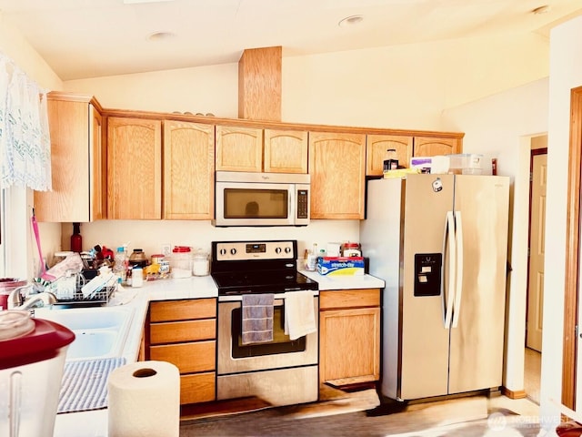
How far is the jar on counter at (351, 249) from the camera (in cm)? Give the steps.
Opposite edges: (341, 251), (361, 251)
Real size ≈ 16.6 cm
Apparent size = 361 - 341 = 20 px
Focal length ≈ 410 px
Distance from the camera = focal length · real size / apparent size = 410 · 16.6 / 20 = 340.3 cm
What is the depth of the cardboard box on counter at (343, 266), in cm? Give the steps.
Opposite edges: (316, 266), (364, 266)
Real size ≈ 37.7 cm
Apparent size = 364 - 316 = 48 px
Distance from the camera = focal length · real size / apparent size = 410 · 37.7 / 48 = 322.0 cm
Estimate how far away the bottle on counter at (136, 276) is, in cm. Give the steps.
Opposite edges: (137, 267), (137, 287)
Real size ≈ 13.5 cm
Apparent size = 287 - 267 = 20 px
Distance from the camera = focal length · real size / apparent size = 410 · 13.5 / 20 = 276.8 cm
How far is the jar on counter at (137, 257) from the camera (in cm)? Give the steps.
Opposite edges: (139, 248), (139, 267)
Real size ≈ 13.6 cm
Apparent size = 267 - 248 = 19 px
Distance from the camera = focal length · real size / apparent size = 410 · 13.6 / 19 = 293.5 cm
